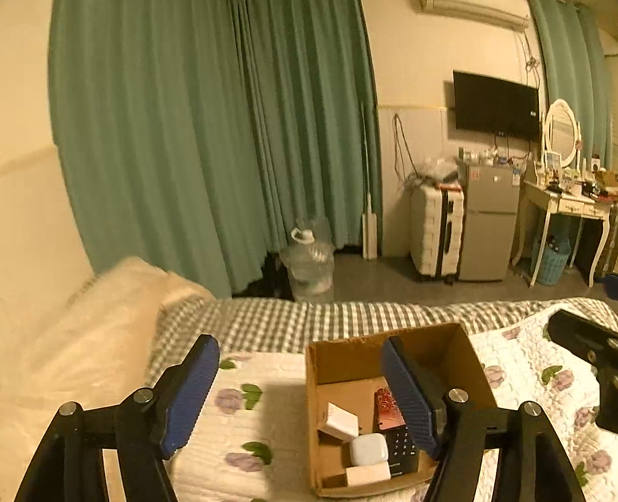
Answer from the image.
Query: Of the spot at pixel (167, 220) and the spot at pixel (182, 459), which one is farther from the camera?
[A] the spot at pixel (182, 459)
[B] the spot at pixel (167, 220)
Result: B
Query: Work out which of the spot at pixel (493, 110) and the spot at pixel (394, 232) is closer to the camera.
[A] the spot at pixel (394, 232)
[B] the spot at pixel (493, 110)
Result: B
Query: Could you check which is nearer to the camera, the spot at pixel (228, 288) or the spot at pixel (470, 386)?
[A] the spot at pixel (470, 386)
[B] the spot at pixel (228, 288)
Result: A
